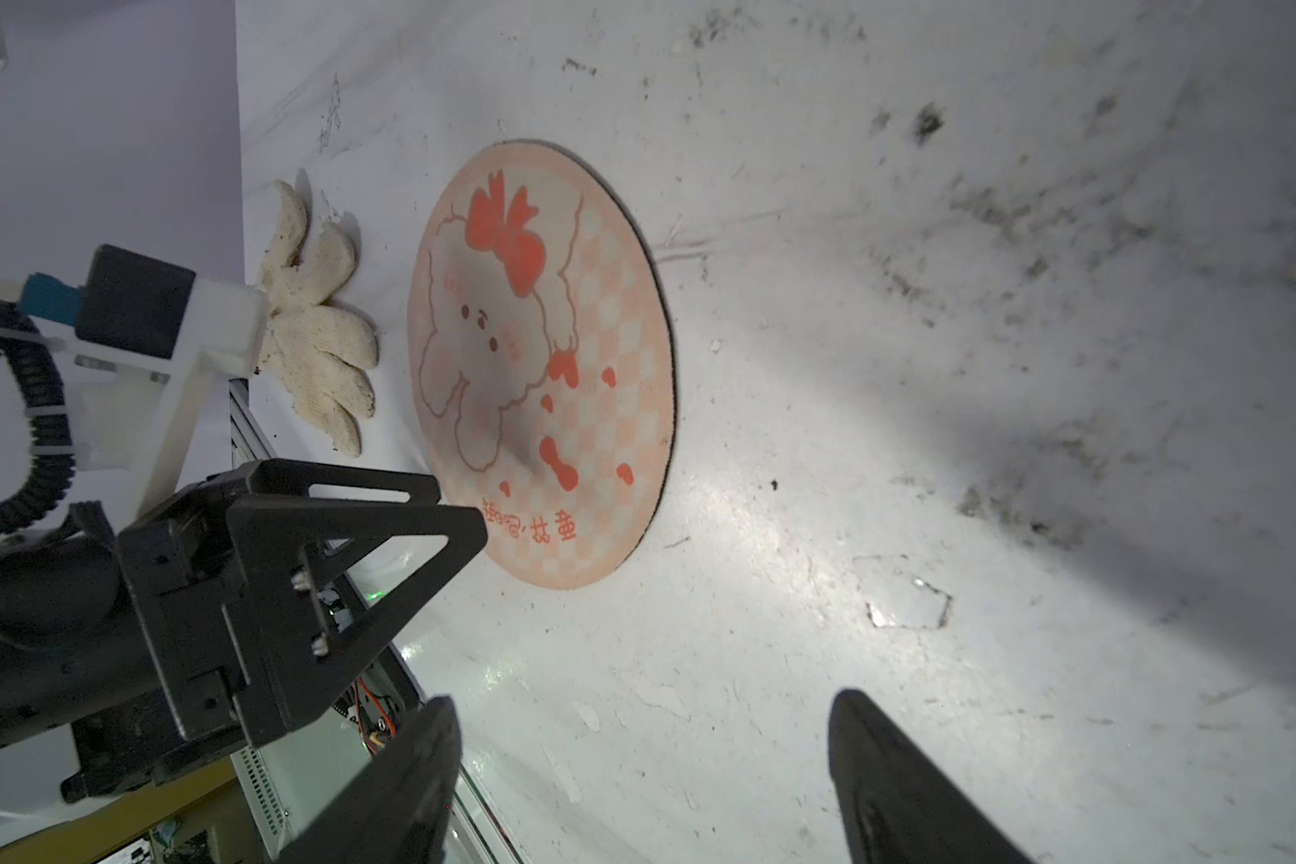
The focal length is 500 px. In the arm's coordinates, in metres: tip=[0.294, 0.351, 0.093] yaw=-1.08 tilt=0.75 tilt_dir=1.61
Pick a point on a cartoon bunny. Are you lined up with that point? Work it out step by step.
Cartoon bunny: at (497, 255)
Spot straight below the gripper: (803, 584)
Gap right in the picture: about -0.142 m
Gap up in the picture: about 0.104 m
Picture right, in the arm's axes = (cos(yaw), sin(yaw)) = (cos(-1.08), sin(-1.08)) = (0.471, -0.882)
Picture up, in the arm's axes = (-sin(yaw), cos(yaw)) = (0.882, 0.471)
Move = gap right * picture right + gap up * picture up = -0.142 * (0.471, -0.882) + 0.104 * (0.882, 0.471) = (0.025, 0.174) m
New position = tip + move = (0.294, 0.351) + (0.025, 0.174) = (0.319, 0.525) m
Distance to move = sqrt(0.025^2 + 0.174^2) = 0.176 m
Lined up (within 0.02 m)? 0.176 >= 0.02, so no
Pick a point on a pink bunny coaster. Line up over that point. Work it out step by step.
Pink bunny coaster: at (541, 358)
Spot straight below the gripper: (803, 584)
Gap right in the picture: about -0.116 m
Gap up in the picture: about 0.063 m
Picture right, in the arm's axes = (cos(yaw), sin(yaw)) = (cos(-1.08), sin(-1.08)) = (0.471, -0.882)
Picture up, in the arm's axes = (-sin(yaw), cos(yaw)) = (0.882, 0.471)
Move = gap right * picture right + gap up * picture up = -0.116 * (0.471, -0.882) + 0.063 * (0.882, 0.471) = (0.001, 0.132) m
New position = tip + move = (0.294, 0.351) + (0.001, 0.132) = (0.295, 0.483) m
Distance to move = sqrt(0.001^2 + 0.132^2) = 0.132 m
Lined up to begin with (within 0.02 m)? 0.132 >= 0.02, so no
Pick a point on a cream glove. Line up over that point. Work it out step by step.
Cream glove: at (318, 342)
Spot straight below the gripper: (803, 584)
Gap right in the picture: about -0.343 m
Gap up in the picture: about 0.070 m
Picture right, in the arm's axes = (cos(yaw), sin(yaw)) = (cos(-1.08), sin(-1.08)) = (0.471, -0.882)
Picture up, in the arm's axes = (-sin(yaw), cos(yaw)) = (0.882, 0.471)
Move = gap right * picture right + gap up * picture up = -0.343 * (0.471, -0.882) + 0.070 * (0.882, 0.471) = (-0.100, 0.335) m
New position = tip + move = (0.294, 0.351) + (-0.100, 0.335) = (0.194, 0.686) m
Distance to move = sqrt((-0.100)^2 + 0.335^2) = 0.350 m
Lined up to begin with (within 0.02 m)? 0.350 >= 0.02, so no
